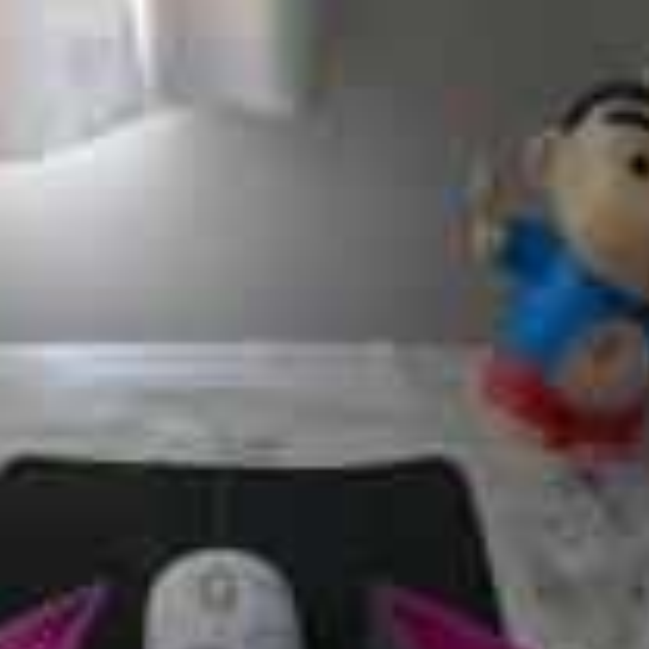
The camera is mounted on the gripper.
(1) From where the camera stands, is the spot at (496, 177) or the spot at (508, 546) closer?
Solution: spot at (508, 546)
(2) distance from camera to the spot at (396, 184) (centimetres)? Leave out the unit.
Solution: 56.7
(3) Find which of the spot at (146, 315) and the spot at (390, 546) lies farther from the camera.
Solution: spot at (146, 315)
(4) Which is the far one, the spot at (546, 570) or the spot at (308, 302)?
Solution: spot at (308, 302)
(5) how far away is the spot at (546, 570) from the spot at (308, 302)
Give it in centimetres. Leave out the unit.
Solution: 44.3
